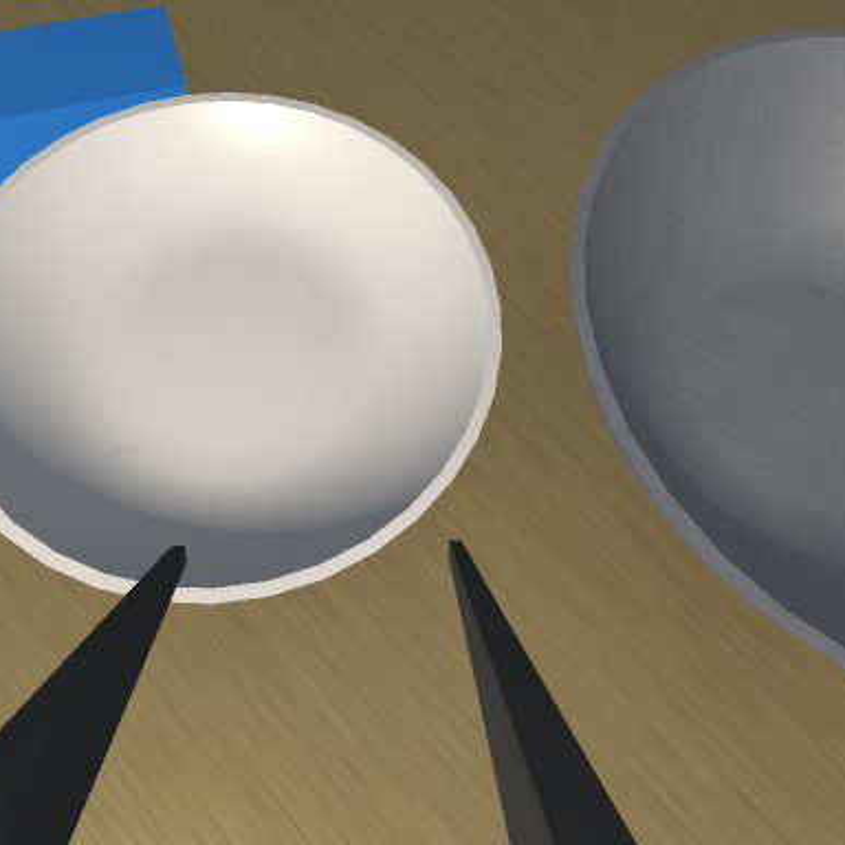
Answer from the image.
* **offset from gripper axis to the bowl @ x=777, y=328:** 12.7 centimetres to the right, then 3.1 centimetres up
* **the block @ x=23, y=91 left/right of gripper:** left
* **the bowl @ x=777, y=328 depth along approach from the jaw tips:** 6.8 centimetres
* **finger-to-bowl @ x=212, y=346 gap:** 7.1 centimetres
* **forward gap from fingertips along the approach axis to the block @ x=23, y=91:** 8.2 centimetres
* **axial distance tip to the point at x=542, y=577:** 2.8 centimetres
